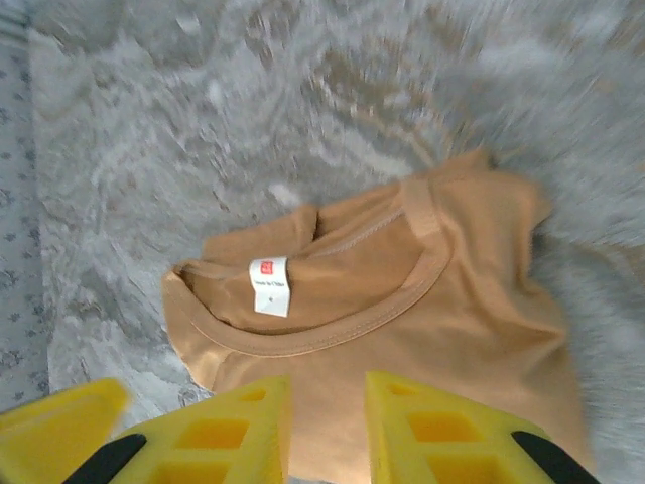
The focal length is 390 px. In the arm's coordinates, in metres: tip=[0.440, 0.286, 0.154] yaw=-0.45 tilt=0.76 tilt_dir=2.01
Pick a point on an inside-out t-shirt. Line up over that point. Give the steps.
Inside-out t-shirt: pixel (443, 303)
Spot straight below the gripper: (459, 322)
Gap right in the picture ≈ -0.008 m
Gap up in the picture ≈ 0.007 m
Picture right, in the arm's axes = (cos(yaw), sin(yaw)) = (cos(-0.45), sin(-0.45)) = (0.900, -0.435)
Picture up, in the arm's axes = (-sin(yaw), cos(yaw)) = (0.435, 0.900)
Move = gap right × picture right + gap up × picture up = -0.008 × (0.900, -0.435) + 0.007 × (0.435, 0.900) = (-0.004, 0.010) m
New position = tip + move = (0.440, 0.286) + (-0.004, 0.010) = (0.436, 0.296) m
Distance to move = √((-0.004)² + 0.010²) = 0.011 m
Lined up to begin with (within 0.02 m)? 0.011 < 0.02, so yes
